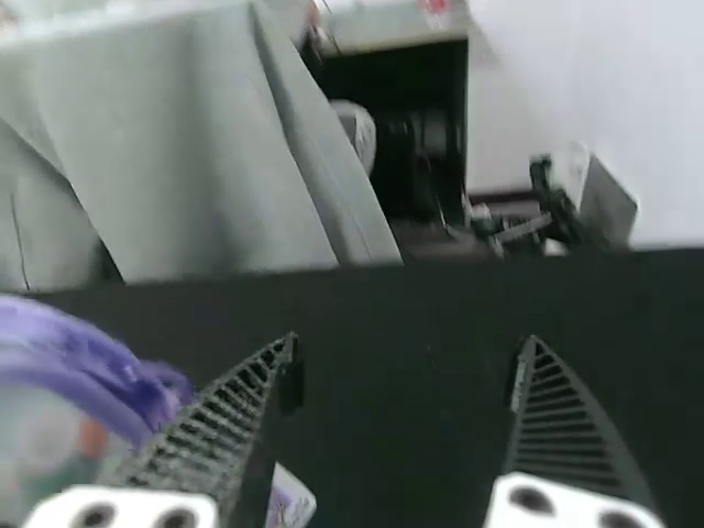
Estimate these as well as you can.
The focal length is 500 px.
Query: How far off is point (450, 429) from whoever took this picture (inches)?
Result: Roughly 12.3 in
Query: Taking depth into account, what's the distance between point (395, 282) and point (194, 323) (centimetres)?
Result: Roughly 18.2 cm
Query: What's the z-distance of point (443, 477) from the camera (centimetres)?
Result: Roughly 29.1 cm
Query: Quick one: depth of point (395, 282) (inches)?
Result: Roughly 17.0 in
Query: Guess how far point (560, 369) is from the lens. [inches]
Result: Roughly 4.3 in
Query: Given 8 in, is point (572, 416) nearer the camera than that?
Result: Yes
